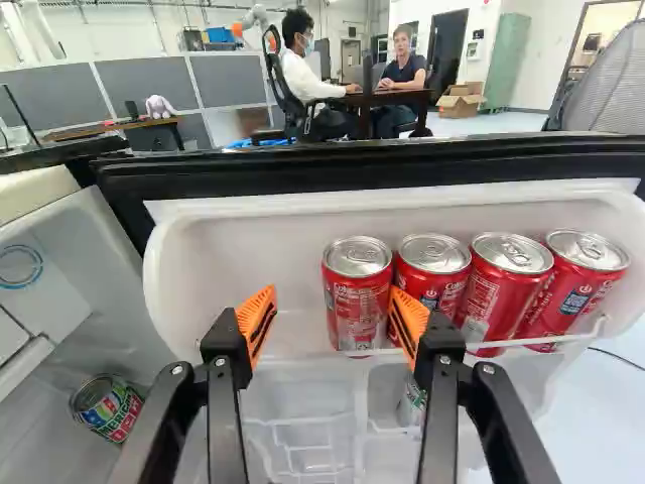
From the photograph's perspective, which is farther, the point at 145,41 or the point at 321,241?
the point at 145,41

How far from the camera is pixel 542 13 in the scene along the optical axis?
4.906m

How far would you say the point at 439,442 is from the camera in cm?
8.6

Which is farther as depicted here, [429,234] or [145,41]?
[145,41]

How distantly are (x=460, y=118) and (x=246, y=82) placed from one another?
15.792ft

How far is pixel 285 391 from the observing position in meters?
0.284

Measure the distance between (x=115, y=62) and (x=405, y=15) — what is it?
6.727 metres

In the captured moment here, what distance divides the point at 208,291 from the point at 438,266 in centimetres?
19.2

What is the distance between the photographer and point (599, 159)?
177 millimetres

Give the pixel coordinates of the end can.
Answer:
(358,296)

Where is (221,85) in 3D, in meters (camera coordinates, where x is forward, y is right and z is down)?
(2.822, -1.327, -1.973)

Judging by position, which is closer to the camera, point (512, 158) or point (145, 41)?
point (512, 158)

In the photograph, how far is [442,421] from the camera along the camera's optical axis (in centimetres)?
9.3

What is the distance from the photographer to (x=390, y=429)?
1.023ft

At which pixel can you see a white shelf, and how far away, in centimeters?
[223,248], 21.2 centimeters

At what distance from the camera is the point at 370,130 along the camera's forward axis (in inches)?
79.98

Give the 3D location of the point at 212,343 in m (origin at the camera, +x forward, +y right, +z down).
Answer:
(0.119, -0.060, 0.045)

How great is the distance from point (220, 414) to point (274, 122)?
3870 millimetres

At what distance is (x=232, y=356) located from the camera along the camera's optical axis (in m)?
0.121
